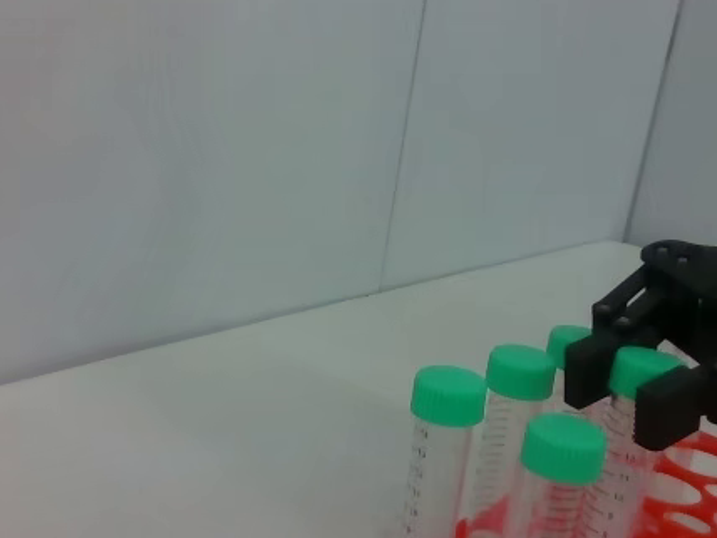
Input: What's the depth to pixel column 305, row 52 in inches? Answer in JSON.
Output: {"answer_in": 23.6}
Input: What's the distance to pixel column 114, row 9 from the camera position in inches? Answer in JSON.
Output: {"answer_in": 19.3}
Input: I'd like the distance from the camera to pixel column 429, row 448. [inches] Answer in JSON.
Output: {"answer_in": 11.4}
